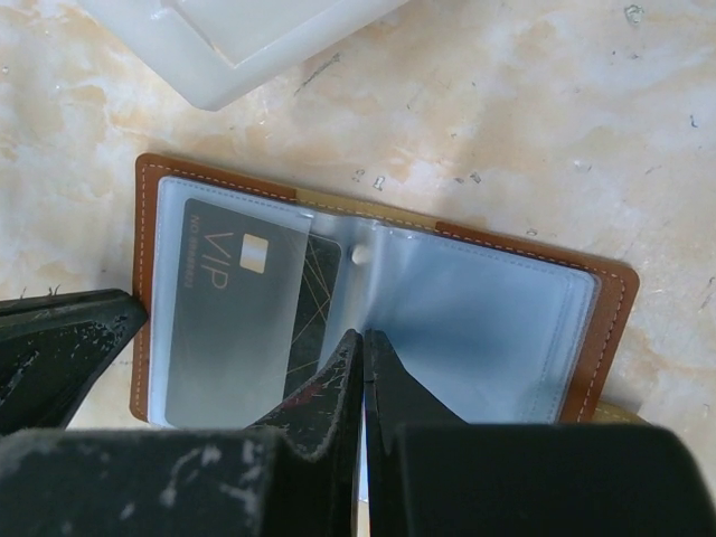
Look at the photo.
**Question:** Distance of pixel (37, 434) from camera < 2.4cm? Answer in JSON.
**Answer:** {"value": false}

**Question:** Camera distance of pixel (600, 216) in cm? Answer in JSON.
**Answer:** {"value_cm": 12.9}

**Question:** Say which is nearer to the lens: pixel (309, 417) or pixel (521, 190). Answer in JSON.
**Answer:** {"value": "pixel (309, 417)"}

**Question:** What is the distance between the camera and pixel (239, 169) in cm? Answer in JSON.
**Answer:** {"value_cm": 15.9}

**Question:** Depth reading at pixel (433, 55) in cm? Answer in JSON.
**Answer:** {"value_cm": 13.3}

**Question:** Is pixel (402, 317) less than 9.8cm from the camera? Answer in JSON.
**Answer:** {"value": false}

